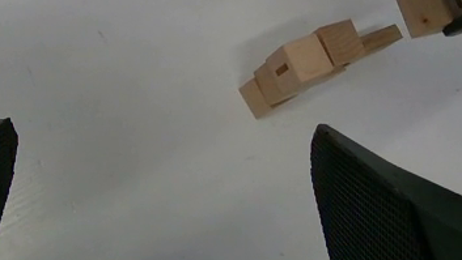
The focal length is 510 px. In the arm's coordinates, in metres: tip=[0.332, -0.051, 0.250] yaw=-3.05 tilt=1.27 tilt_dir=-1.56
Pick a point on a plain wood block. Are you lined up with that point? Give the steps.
Plain wood block: at (374, 41)
Spot straight below the gripper: (90, 216)
Offset right in the picture ≈ 0.233 m
Offset up in the picture ≈ 0.154 m
Picture right, in the arm's axes = (cos(yaw), sin(yaw)) = (cos(-3.05), sin(-3.05)) = (-0.996, -0.091)
Picture up, in the arm's axes = (-sin(yaw), cos(yaw)) = (0.091, -0.996)
Move = offset right · picture right + offset up · picture up = 0.233 · (-0.996, -0.091) + 0.154 · (0.091, -0.996) = (-0.218, -0.175) m
New position = tip + move = (0.332, -0.051) + (-0.218, -0.175) = (0.114, -0.226) m
Length of the move = √((-0.218)² + (-0.175)²) = 0.280 m
Lined up (within 0.02 m)? 0.280 ≥ 0.02, so no
